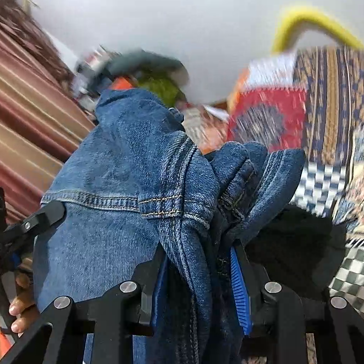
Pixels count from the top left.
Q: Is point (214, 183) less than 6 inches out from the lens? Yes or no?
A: yes
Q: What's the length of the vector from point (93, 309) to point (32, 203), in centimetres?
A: 156.7 centimetres
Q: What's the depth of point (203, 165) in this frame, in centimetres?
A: 10.8 centimetres
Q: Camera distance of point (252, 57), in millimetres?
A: 1095 millimetres
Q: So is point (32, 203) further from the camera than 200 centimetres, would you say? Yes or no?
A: no
